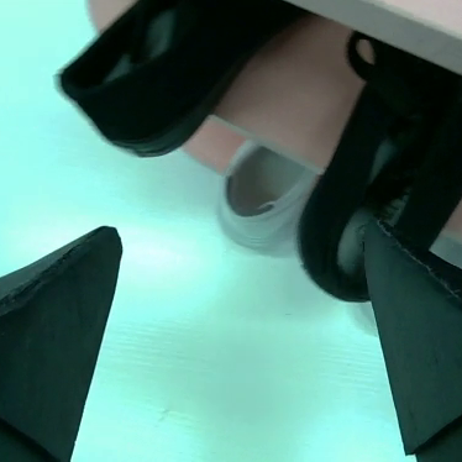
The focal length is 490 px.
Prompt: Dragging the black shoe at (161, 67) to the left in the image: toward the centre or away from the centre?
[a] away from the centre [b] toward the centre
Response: a

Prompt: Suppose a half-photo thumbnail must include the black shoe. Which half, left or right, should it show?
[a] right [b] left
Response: b

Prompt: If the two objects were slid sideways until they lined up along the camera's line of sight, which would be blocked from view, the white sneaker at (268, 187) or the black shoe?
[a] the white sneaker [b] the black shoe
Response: a

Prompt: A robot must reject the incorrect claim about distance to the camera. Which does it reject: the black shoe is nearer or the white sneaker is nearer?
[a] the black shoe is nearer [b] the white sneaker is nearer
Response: b

